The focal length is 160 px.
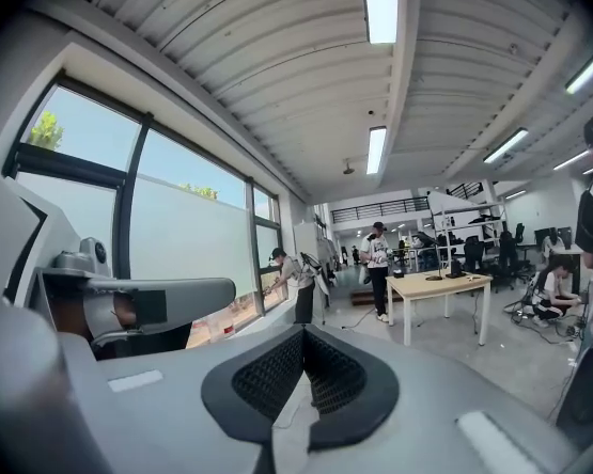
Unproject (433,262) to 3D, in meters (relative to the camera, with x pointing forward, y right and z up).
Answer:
(4.194, 4.414, -0.772)

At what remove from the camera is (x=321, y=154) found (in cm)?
249.3

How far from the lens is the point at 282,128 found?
1.875 metres

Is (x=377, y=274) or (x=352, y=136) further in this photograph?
(x=377, y=274)

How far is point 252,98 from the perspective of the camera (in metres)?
1.372

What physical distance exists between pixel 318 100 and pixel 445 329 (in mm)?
3122

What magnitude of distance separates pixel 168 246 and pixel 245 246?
1.108 m

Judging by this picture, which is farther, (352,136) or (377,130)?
(352,136)

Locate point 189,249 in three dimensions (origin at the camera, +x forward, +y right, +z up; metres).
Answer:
(1.436, -1.051, -0.111)

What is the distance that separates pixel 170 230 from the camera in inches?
49.86

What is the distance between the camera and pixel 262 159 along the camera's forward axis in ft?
7.299

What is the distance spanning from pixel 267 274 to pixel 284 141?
2123mm

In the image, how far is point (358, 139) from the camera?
2.130 meters

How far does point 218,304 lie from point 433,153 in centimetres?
381.0

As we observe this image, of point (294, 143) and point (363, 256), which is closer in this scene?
point (294, 143)

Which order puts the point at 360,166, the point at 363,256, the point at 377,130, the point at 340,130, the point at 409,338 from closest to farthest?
the point at 409,338, the point at 377,130, the point at 340,130, the point at 363,256, the point at 360,166

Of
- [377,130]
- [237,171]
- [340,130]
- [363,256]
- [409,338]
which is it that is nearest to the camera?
[409,338]

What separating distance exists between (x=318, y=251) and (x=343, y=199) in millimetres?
1745

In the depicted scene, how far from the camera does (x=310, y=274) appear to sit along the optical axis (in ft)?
7.650

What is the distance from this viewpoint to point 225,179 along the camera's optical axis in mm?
2085

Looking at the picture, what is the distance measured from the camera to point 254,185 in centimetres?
268.7

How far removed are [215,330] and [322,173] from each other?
10.209 feet

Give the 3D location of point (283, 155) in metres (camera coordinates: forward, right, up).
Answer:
(2.455, -0.214, 1.314)
